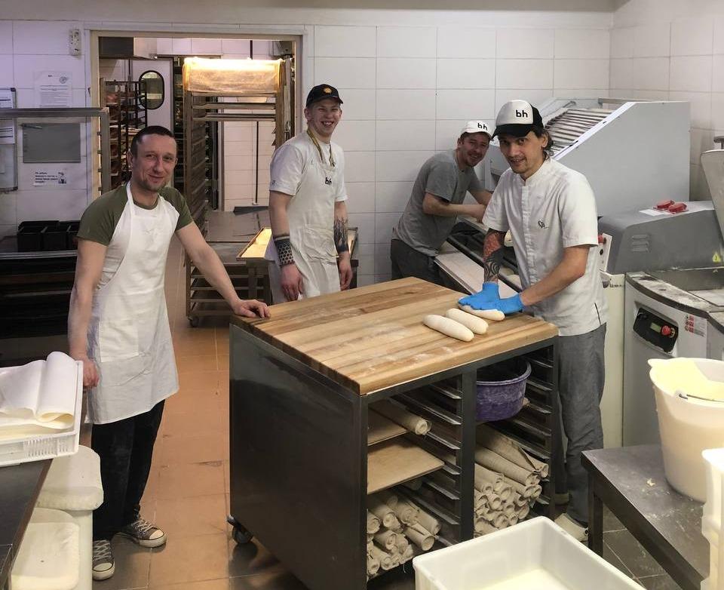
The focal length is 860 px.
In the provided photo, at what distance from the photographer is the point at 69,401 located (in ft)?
6.36

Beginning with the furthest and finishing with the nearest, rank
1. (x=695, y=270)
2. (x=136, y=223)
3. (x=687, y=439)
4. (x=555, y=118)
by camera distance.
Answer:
(x=555, y=118), (x=695, y=270), (x=136, y=223), (x=687, y=439)

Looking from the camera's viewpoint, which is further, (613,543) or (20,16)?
(20,16)

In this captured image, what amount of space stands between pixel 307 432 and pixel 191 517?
3.60 ft

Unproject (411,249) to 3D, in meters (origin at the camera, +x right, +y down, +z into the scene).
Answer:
(0.28, -0.26, 4.86)

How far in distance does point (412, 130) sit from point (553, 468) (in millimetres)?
2971

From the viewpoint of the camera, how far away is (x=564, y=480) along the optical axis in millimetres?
3424

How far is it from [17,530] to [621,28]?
15.8 ft

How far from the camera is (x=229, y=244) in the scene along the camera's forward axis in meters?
6.38

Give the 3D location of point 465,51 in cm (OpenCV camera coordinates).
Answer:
(65, -153, 540)

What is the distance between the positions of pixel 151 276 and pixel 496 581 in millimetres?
1751

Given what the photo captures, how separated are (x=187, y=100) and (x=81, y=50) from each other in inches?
49.2

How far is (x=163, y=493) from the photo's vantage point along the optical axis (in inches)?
144

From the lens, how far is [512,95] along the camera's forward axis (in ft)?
18.0

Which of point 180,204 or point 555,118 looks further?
point 555,118

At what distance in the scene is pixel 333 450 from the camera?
2.48 meters

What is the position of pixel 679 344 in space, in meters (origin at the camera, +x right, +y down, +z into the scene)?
(1.21, 0.19, 3.27)

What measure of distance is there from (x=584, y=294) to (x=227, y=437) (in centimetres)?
201

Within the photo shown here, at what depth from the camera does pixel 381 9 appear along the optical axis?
5.29 meters

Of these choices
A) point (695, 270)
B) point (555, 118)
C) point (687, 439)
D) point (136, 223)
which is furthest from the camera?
point (555, 118)

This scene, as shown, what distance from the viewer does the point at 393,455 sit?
108 inches

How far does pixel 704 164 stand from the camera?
3.49 metres
